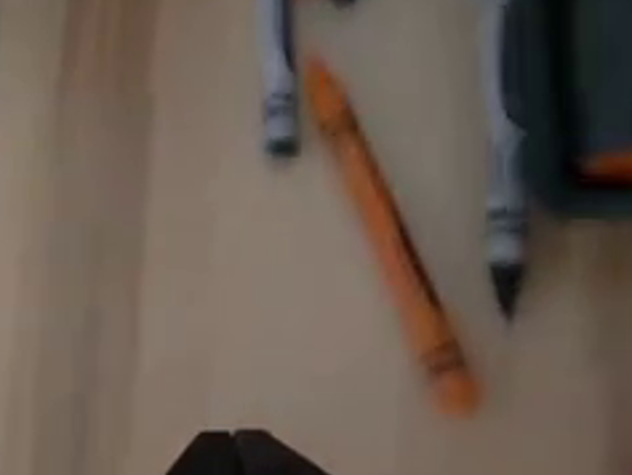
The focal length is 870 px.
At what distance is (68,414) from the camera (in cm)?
21.9

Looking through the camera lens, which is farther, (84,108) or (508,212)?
(84,108)

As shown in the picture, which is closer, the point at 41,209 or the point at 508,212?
the point at 508,212

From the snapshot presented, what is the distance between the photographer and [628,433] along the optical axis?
20.3 centimetres

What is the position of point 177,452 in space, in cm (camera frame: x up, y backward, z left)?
(-5.5, -21.4, 3.6)

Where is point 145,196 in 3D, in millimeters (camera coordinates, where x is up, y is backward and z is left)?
(11, -227, 46)

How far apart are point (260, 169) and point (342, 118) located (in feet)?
0.079

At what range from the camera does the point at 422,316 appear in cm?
20.7

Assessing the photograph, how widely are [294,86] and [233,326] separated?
2.43 inches

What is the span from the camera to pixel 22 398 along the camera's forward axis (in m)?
0.221

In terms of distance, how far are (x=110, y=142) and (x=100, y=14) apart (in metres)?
0.036

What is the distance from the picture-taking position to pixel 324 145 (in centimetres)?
22.3

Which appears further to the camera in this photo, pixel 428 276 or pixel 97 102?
pixel 97 102

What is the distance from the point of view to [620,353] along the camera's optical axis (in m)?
0.206

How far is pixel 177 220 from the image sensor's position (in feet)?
0.736

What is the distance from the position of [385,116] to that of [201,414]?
87 millimetres

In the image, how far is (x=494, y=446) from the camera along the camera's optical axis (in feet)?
0.674

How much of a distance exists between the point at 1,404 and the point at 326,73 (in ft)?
0.399

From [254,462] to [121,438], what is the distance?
134 mm

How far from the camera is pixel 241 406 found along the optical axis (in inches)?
8.42

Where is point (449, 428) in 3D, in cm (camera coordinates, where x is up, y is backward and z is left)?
(-4.5, -20.7, -3.0)
